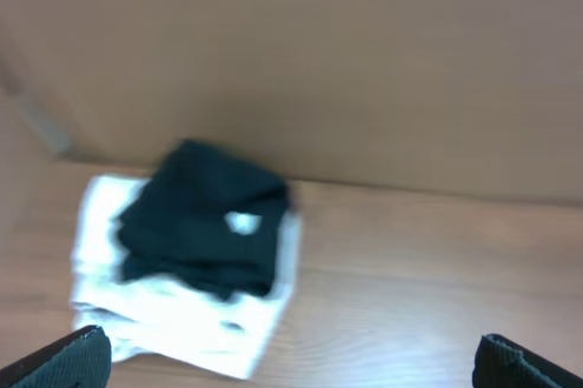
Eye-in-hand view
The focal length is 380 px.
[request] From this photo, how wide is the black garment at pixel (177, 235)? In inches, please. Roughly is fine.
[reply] 7in
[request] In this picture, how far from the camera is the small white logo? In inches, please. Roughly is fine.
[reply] 19in
